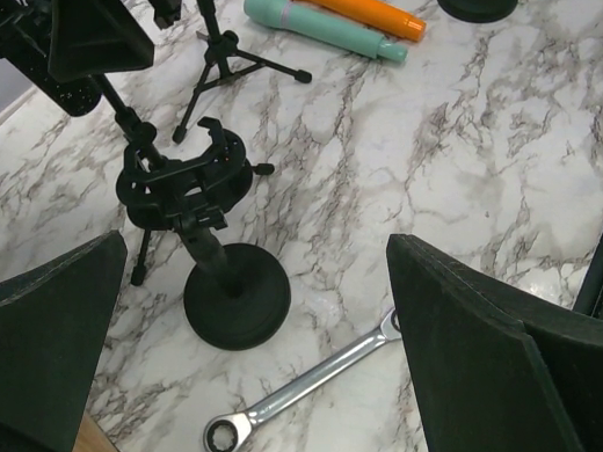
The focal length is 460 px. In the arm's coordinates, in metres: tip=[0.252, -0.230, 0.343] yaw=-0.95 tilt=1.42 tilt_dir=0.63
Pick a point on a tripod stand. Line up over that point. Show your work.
Tripod stand: at (222, 44)
Spot straight below the gripper: (305, 385)
Offset right in the picture ≈ -0.083 m
Offset up in the picture ≈ 0.373 m
Picture right, in the arm's axes = (cos(yaw), sin(yaw)) = (cos(-0.95), sin(-0.95)) = (0.582, -0.813)
Picture up, in the arm's axes = (-sin(yaw), cos(yaw)) = (0.813, 0.582)
Move = offset right × picture right + offset up × picture up = -0.083 × (0.582, -0.813) + 0.373 × (0.813, 0.582) = (0.255, 0.285) m
Target = tip + move = (0.252, -0.230) + (0.255, 0.285) = (0.507, 0.055) m
Distance to move = √(0.255² + 0.285²) = 0.382 m
Lined up already (within 0.02 m)? 0.382 ≥ 0.02, so no
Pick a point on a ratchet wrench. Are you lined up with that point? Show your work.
Ratchet wrench: at (226, 432)
Spot straight below the gripper: (305, 385)
Offset right in the picture ≈ -0.073 m
Offset up in the picture ≈ -0.039 m
Picture right, in the arm's axes = (cos(yaw), sin(yaw)) = (cos(-0.95), sin(-0.95)) = (0.582, -0.813)
Picture up, in the arm's axes = (-sin(yaw), cos(yaw)) = (0.813, 0.582)
Move = offset right × picture right + offset up × picture up = -0.073 × (0.582, -0.813) + (-0.039) × (0.813, 0.582) = (-0.074, 0.037) m
Target = tip + move = (0.252, -0.230) + (-0.074, 0.037) = (0.178, -0.193) m
Distance to move = √((-0.074)² + 0.037²) = 0.083 m
Lined up (within 0.02 m)? 0.083 ≥ 0.02, so no
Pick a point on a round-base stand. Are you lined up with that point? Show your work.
Round-base stand: at (240, 322)
Spot straight below the gripper: (305, 385)
Offset right in the picture ≈ -0.061 m
Offset up in the picture ≈ 0.057 m
Picture right, in the arm's axes = (cos(yaw), sin(yaw)) = (cos(-0.95), sin(-0.95)) = (0.582, -0.813)
Picture up, in the arm's axes = (-sin(yaw), cos(yaw)) = (0.813, 0.582)
Move = offset right × picture right + offset up × picture up = -0.061 × (0.582, -0.813) + 0.057 × (0.813, 0.582) = (0.011, 0.083) m
Target = tip + move = (0.252, -0.230) + (0.011, 0.083) = (0.263, -0.147) m
Distance to move = √(0.011² + 0.083²) = 0.084 m
Lined up (within 0.02 m)? 0.084 ≥ 0.02, so no
